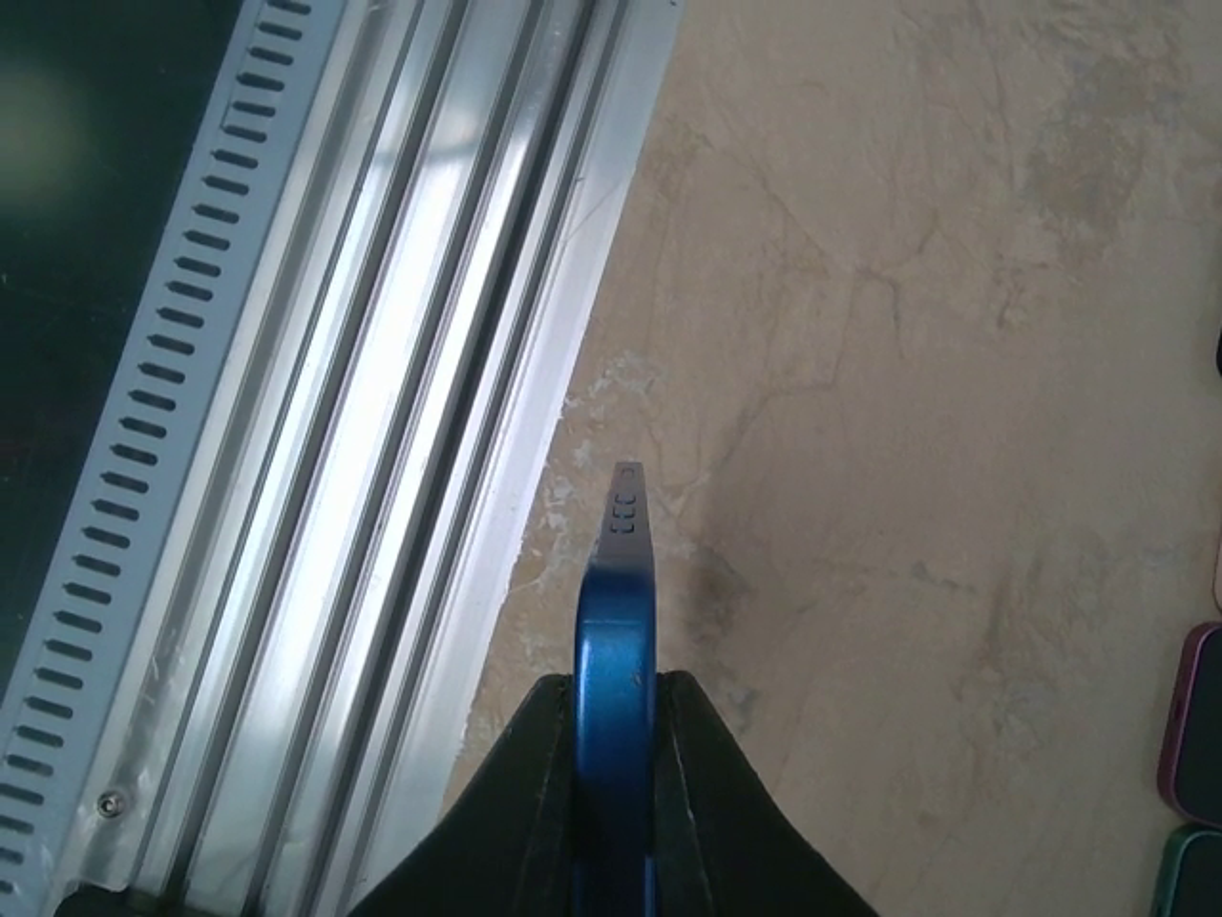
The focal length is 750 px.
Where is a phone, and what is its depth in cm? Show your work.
Position in the image: (1190, 765)
Edges: (1189, 635), (1189, 818)
Size in the image = 818 - 635 = 183 px
Real size: about 6.3 cm
Depth = focal length * real size / size in the image = 750 * 6.3 / 183 = 25.8 cm
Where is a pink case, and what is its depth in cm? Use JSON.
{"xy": [1173, 801], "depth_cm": 26.2}
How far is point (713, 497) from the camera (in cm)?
28.0
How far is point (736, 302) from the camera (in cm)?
28.4
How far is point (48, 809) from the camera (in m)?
0.28
